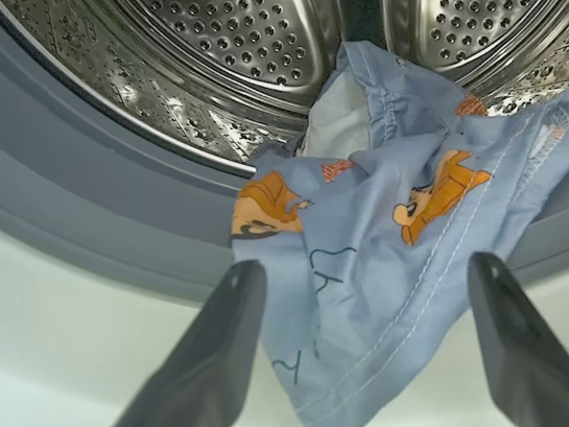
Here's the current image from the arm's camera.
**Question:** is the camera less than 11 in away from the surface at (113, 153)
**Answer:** yes

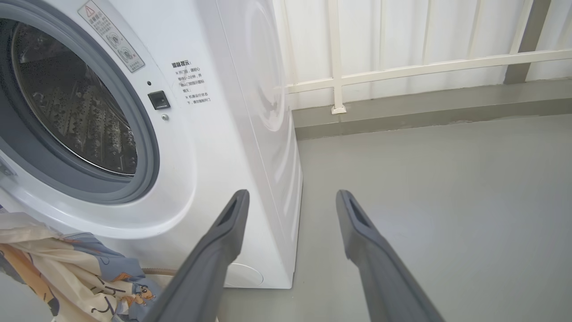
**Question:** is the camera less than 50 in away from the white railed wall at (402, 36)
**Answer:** yes

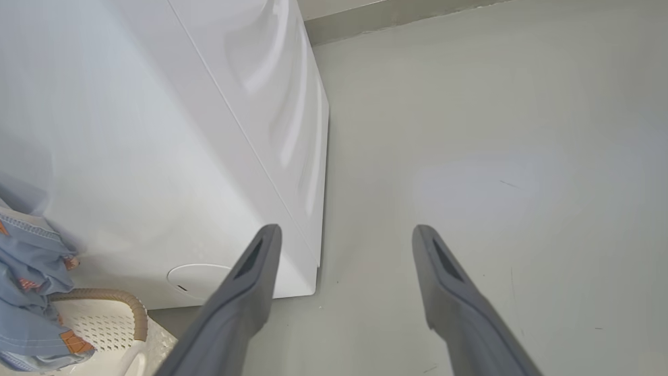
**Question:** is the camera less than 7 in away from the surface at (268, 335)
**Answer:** no

